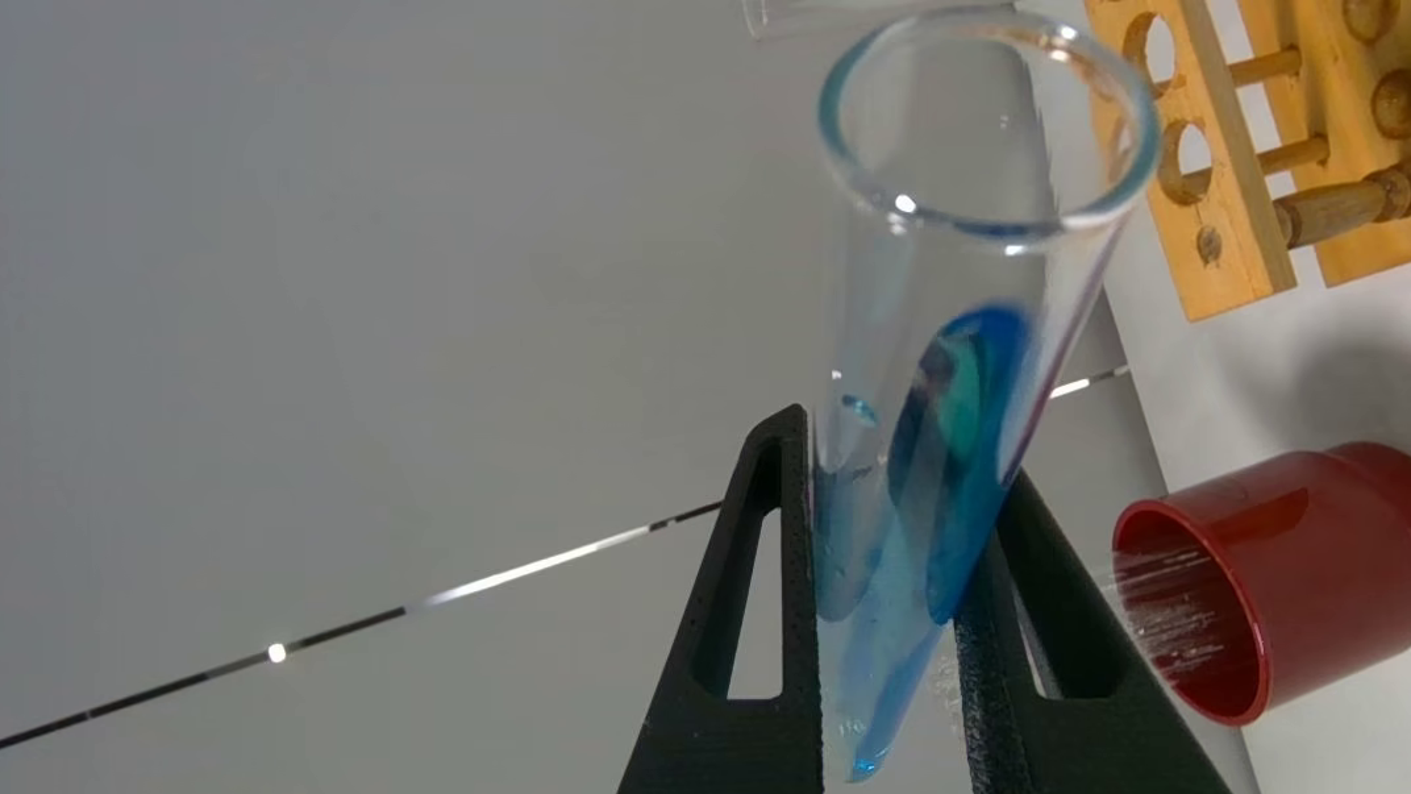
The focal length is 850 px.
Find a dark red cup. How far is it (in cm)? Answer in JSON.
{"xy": [1316, 544], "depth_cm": 26.7}
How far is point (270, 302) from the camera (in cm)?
38.1
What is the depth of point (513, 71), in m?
0.400
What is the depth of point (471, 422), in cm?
39.8
